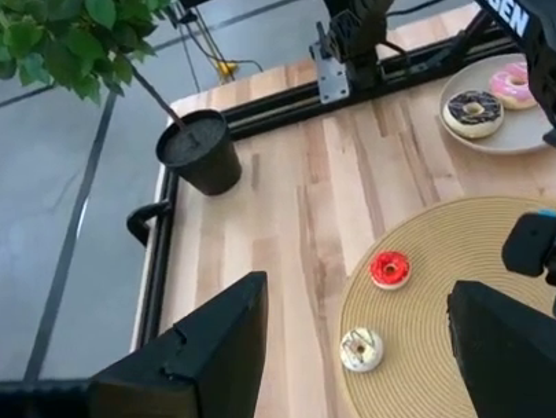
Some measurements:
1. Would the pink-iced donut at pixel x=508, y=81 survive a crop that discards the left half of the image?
Yes
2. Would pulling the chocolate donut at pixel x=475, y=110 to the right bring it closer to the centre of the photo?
No
